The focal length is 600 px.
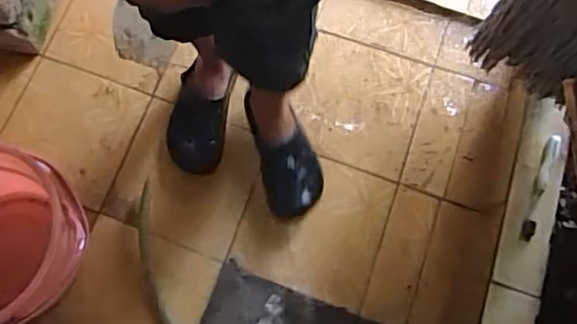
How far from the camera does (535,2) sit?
850mm

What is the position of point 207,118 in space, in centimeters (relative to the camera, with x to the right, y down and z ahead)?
(-15.7, -8.3, 112.9)

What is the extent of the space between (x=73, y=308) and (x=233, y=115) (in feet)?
1.449

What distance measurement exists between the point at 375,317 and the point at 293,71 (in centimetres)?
45.9

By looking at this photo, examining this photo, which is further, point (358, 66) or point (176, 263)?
point (358, 66)

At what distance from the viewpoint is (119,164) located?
111.2 cm

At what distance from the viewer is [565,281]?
1.025 m

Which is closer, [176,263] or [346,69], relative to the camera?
[176,263]

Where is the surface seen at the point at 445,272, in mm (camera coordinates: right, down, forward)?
(267, 187, 1102)

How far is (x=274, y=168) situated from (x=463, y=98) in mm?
406

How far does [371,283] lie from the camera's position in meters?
1.092

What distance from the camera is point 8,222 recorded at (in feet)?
3.455

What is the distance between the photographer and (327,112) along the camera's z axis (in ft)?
3.827

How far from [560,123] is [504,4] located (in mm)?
280

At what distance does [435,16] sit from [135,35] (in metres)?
0.606

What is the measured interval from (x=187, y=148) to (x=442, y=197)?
47.3 cm

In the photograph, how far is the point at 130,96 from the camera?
1.149 meters

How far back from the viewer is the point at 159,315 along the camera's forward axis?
1.042 m

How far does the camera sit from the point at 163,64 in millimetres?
1160

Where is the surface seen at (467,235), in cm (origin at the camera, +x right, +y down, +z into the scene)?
(31.3, 12.6, 112.8)

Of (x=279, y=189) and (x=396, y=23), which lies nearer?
(x=279, y=189)
